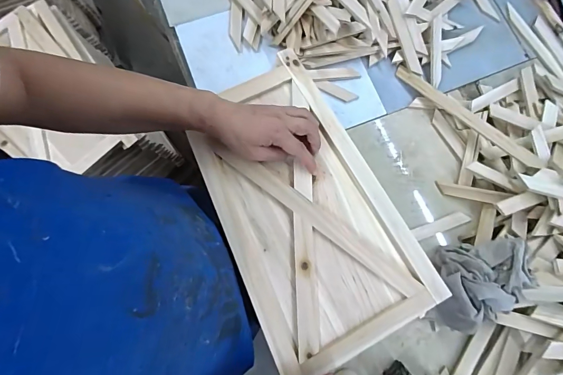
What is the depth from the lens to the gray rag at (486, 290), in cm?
63.3
